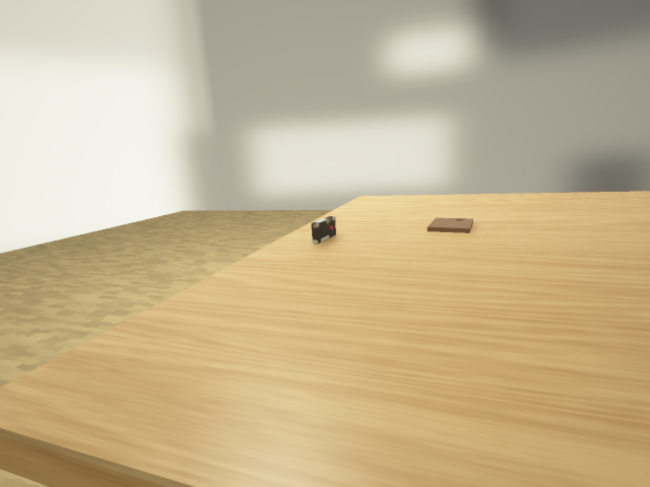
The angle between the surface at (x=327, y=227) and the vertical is 0°.
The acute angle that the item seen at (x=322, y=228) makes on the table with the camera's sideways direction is 63°.
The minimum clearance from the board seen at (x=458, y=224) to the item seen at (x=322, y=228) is 15.5 cm.
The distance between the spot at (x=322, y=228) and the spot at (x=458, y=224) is 23.5 cm.
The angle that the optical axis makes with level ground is 14°.
